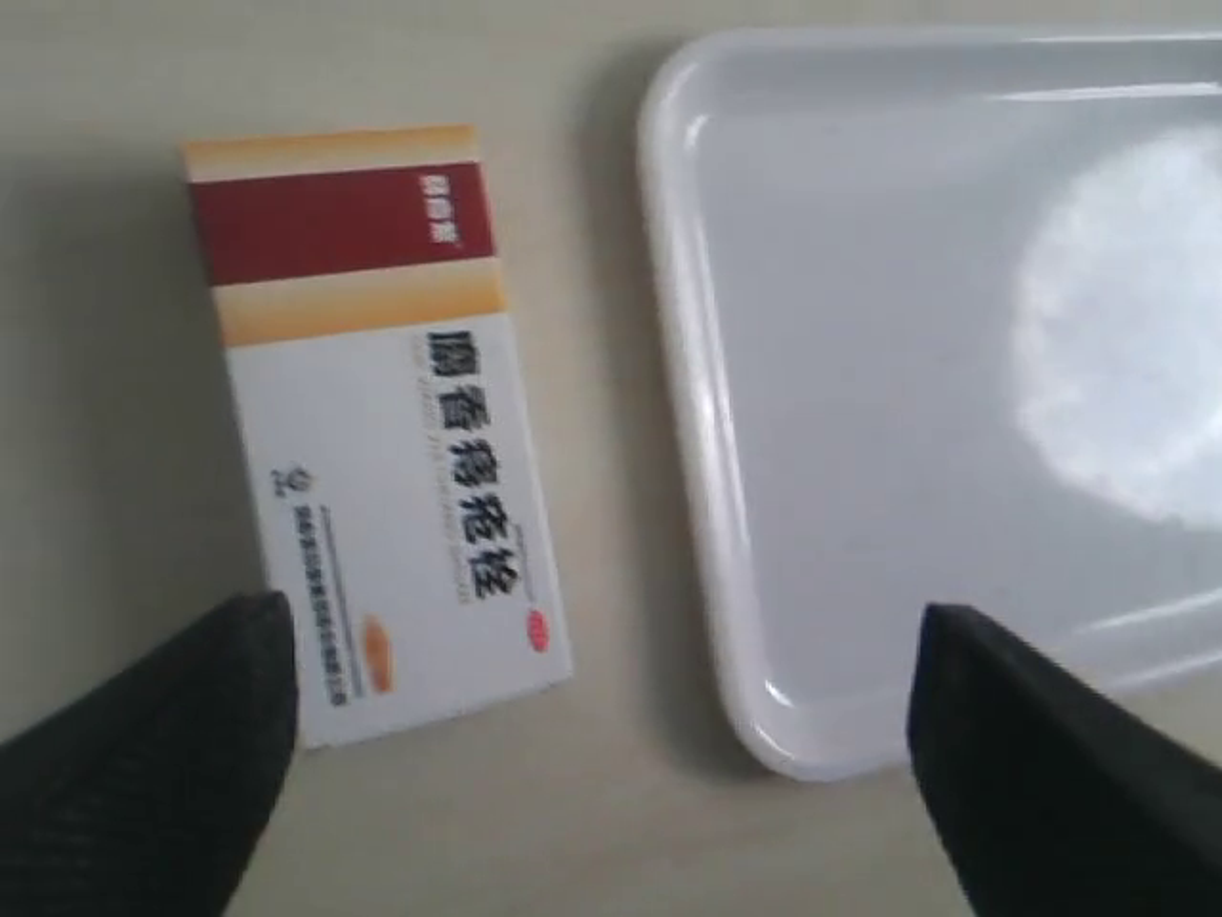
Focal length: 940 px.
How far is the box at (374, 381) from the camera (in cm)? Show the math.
True span: about 12.2 cm
Edge pixels: (326, 136), (441, 717)
Apparent span = sqrt((441 - 326)^2 + (717 - 136)^2) = 592 px
Distance from the camera = focal length * true span / apparent span = 940 * 12.2 / 592 = 19.4 cm
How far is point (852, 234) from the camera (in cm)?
26.2
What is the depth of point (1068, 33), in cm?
27.5
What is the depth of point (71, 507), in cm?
20.6
